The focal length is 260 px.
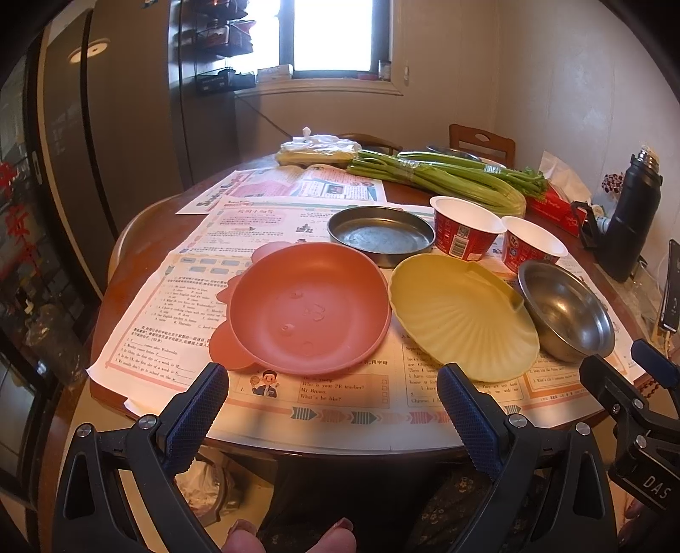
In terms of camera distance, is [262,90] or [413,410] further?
[262,90]

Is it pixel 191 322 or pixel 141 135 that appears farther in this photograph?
pixel 141 135

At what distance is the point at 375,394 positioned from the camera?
0.574 feet

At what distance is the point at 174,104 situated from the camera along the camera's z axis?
604 millimetres

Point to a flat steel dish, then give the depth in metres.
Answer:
[381,234], 0.344 metres

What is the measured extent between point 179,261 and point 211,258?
0.05 metres

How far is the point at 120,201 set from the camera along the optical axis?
79.6 cm

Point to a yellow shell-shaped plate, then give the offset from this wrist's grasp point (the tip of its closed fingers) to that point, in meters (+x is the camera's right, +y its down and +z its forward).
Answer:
[461, 317], offset (0.118, -0.011, 0.095)

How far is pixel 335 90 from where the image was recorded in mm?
1102

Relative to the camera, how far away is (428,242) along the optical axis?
32.6 cm

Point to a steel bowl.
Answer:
[565,313]

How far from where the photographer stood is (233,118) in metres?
1.11

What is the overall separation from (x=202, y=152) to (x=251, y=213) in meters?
0.80

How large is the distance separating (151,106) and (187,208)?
0.62 metres

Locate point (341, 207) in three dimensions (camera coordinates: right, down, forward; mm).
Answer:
(9, -134, 405)

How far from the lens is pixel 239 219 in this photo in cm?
37.4

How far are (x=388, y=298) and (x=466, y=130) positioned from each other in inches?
52.76

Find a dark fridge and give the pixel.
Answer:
(106, 128)

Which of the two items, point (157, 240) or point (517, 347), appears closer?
point (517, 347)

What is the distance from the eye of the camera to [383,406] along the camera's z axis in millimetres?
168

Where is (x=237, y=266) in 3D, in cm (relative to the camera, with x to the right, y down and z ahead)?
(-11.1, -2.8, 28.2)
